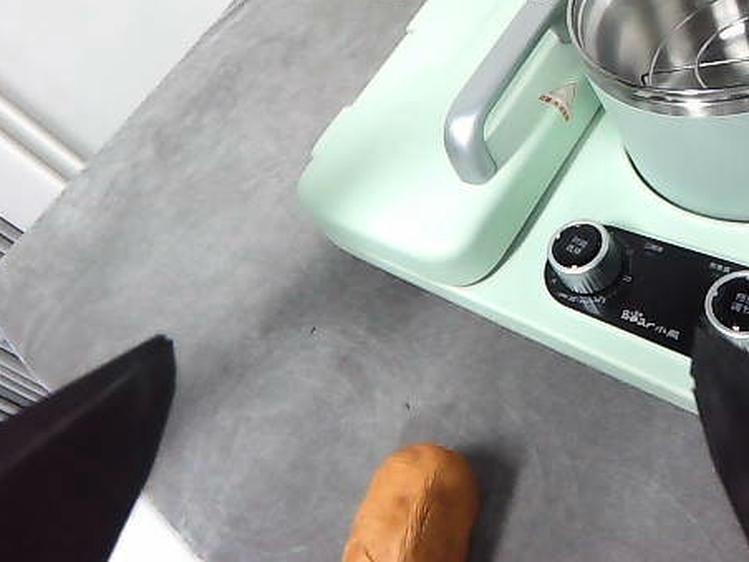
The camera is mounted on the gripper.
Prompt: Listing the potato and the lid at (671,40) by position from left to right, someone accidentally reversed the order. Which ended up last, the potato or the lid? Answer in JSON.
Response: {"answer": "the potato"}

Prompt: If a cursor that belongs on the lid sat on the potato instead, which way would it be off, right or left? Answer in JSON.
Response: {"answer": "left"}

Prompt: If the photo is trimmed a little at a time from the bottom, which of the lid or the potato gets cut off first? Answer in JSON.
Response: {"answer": "the potato"}

